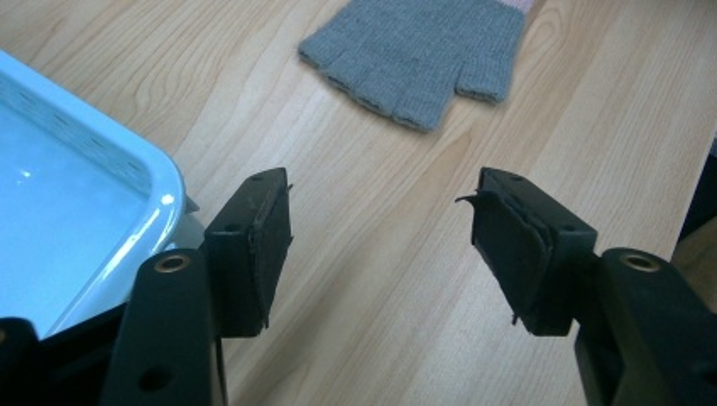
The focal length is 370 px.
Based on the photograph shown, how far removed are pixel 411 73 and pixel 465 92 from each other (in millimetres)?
33

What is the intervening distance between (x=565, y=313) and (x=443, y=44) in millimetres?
183

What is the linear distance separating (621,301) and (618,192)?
0.17m

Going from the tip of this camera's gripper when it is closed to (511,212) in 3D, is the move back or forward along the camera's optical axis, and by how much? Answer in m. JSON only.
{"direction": "back", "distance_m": 0.019}

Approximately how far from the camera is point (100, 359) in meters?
0.06

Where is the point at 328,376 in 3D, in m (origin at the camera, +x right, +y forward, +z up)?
(-0.013, 0.159, -0.075)

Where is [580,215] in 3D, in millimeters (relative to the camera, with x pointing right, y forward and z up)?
(117, 193, -7)

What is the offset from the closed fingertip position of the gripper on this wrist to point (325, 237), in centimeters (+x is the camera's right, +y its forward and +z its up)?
(-2.1, 7.2, -2.1)

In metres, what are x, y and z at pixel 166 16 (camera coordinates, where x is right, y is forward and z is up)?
(-0.116, 0.220, 0.113)

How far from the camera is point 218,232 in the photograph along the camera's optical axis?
0.07m

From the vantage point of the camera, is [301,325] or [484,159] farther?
[484,159]

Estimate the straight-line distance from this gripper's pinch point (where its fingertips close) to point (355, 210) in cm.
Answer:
7.9

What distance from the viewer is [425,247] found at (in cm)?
18.1

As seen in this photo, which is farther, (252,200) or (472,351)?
(472,351)

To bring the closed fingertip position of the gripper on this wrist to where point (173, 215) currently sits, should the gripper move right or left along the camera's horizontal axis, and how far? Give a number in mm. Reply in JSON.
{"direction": "left", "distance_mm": 52}

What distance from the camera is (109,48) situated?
21.0 cm

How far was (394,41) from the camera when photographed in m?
0.22

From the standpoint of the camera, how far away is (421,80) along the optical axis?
0.678 feet

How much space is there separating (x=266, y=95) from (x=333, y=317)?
12.5 centimetres

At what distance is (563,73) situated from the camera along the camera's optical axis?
224 millimetres

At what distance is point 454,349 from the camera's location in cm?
16.6

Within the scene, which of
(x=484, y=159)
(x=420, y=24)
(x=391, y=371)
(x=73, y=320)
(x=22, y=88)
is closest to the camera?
(x=73, y=320)

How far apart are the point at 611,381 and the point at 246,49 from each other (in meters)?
0.22

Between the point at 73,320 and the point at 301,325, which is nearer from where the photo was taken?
the point at 73,320

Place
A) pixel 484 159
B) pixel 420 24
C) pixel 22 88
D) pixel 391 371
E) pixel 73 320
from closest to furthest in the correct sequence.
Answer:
1. pixel 73 320
2. pixel 22 88
3. pixel 391 371
4. pixel 484 159
5. pixel 420 24

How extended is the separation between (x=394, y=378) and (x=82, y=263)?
0.15 metres

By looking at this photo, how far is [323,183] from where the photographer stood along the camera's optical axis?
7.46 inches
